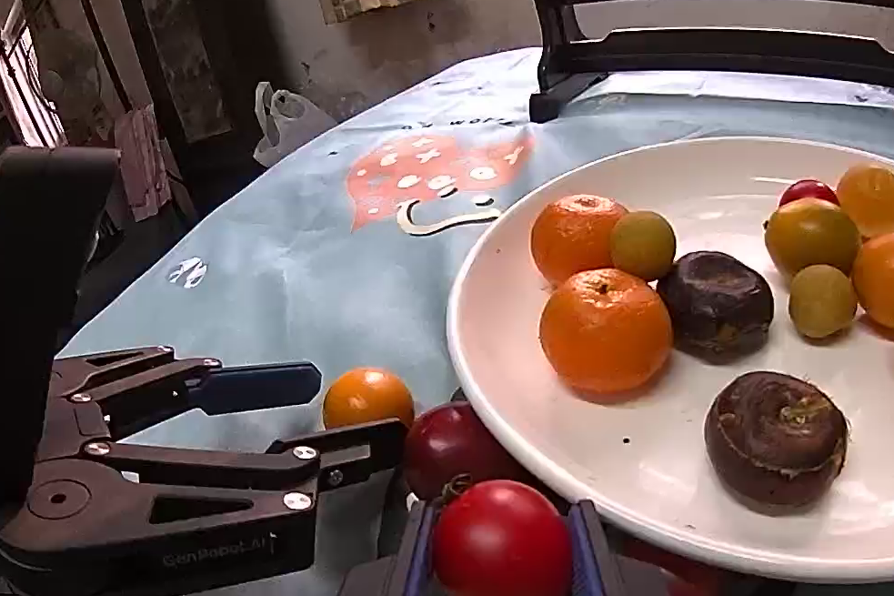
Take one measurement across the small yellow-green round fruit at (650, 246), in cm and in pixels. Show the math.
True size ≈ 2.4 cm
Opposite edges: (614, 230), (674, 257)
Apparent size = √((674 − 614)² + (257 − 230)²) = 66 px
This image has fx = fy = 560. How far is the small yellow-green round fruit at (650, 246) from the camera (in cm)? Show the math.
Depth = focal length × true size ÷ apparent size = 560 × 2.4 ÷ 66 = 20.4 cm
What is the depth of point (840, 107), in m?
0.362
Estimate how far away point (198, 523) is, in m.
0.108
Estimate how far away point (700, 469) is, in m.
0.160
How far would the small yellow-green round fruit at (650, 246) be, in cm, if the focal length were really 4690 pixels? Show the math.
Depth = focal length × true size ÷ apparent size = 4690 × 2.4 ÷ 66 = 170.5 cm
